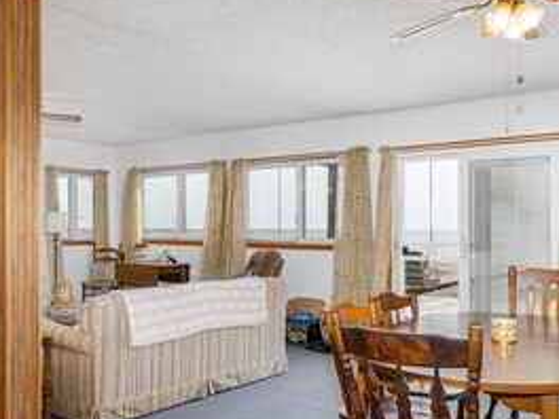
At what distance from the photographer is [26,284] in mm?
3088

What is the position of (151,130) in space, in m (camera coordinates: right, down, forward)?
(-1.69, -1.03, 8.02)

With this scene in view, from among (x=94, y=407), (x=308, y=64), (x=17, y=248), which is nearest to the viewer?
(x=17, y=248)

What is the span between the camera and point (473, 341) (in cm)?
187

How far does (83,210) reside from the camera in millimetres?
9301

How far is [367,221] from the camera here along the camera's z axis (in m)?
6.74

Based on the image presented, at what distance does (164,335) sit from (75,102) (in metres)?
3.09

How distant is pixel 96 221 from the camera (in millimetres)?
9269

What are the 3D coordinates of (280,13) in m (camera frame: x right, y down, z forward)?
(0.00, -1.15, 3.68)

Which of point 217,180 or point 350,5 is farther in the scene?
point 217,180

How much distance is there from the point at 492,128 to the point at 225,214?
352 cm

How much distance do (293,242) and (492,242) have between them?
238 centimetres

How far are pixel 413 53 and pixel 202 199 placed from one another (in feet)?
15.4

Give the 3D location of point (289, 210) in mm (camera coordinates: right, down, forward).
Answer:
(100, 19, 7676)

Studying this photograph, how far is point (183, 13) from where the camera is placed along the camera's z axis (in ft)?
12.0

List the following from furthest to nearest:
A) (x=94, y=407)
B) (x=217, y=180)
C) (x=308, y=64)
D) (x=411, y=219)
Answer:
(x=217, y=180) > (x=411, y=219) > (x=308, y=64) > (x=94, y=407)

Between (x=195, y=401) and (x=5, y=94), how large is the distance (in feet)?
8.20

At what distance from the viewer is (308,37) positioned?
4.13m

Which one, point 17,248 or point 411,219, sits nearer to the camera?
point 17,248

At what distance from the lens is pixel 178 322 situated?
4.28m

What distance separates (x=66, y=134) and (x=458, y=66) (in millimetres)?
5524

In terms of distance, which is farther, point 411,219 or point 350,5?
point 411,219

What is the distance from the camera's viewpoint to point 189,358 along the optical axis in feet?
14.4
